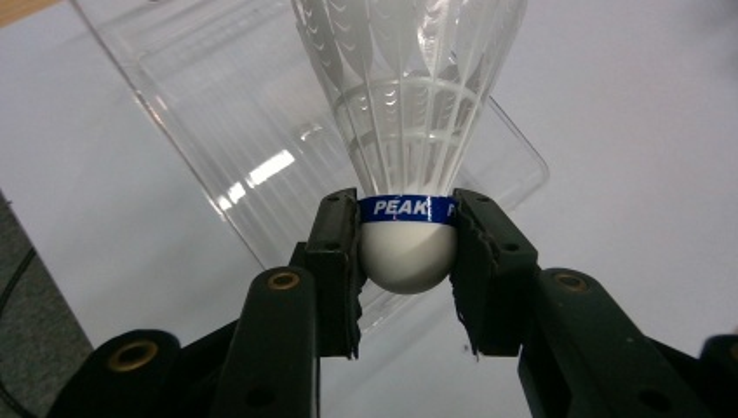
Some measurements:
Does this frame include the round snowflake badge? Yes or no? no
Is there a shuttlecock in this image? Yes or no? yes
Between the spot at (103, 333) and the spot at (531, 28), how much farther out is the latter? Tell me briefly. by 7.8 centimeters
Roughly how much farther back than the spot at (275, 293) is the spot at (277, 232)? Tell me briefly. That's about 19.6 centimeters.
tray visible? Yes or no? yes
